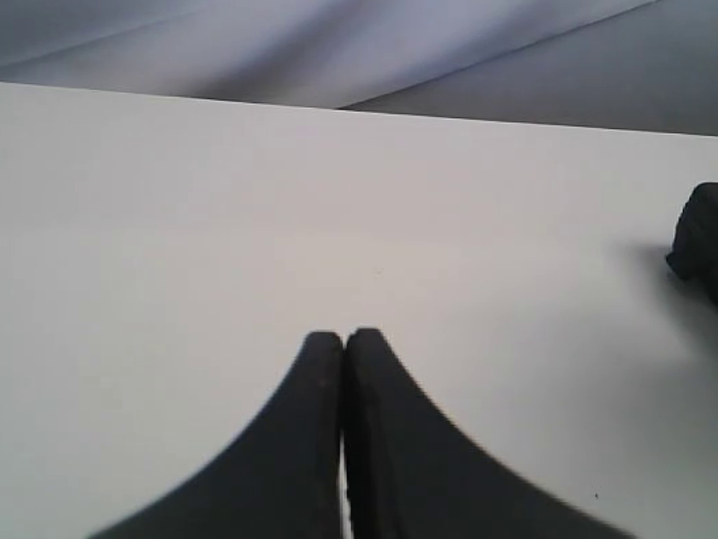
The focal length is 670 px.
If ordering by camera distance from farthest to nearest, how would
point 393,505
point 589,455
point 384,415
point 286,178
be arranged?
point 286,178 → point 589,455 → point 384,415 → point 393,505

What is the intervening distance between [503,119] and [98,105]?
0.557 m

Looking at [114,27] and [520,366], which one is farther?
[114,27]

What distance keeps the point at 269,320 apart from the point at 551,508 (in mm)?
353

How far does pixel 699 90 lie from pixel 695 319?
619 millimetres

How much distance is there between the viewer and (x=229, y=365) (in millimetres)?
378

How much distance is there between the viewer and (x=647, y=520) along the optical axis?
320 millimetres

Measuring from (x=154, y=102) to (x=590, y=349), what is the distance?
0.481 metres

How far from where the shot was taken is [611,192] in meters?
0.572

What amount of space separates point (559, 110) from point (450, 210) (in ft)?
1.638

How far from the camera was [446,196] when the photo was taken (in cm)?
54.8

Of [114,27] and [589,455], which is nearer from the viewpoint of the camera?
[589,455]

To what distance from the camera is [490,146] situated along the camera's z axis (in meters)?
0.632

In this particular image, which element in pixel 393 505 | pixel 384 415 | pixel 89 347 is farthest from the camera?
pixel 89 347

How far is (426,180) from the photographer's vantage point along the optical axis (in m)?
0.569

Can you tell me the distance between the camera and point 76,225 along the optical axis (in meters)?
0.480

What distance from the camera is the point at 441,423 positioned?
8.6cm

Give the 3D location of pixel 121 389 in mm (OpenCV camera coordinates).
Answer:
(-126, 64, 359)

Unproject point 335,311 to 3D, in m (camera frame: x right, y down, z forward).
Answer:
(-0.015, 0.026, 0.422)

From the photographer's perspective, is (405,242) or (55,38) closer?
(405,242)

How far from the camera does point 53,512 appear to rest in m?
0.300

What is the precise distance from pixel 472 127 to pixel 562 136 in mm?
87

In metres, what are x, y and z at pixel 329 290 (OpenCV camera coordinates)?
(-0.019, 0.014, 0.438)
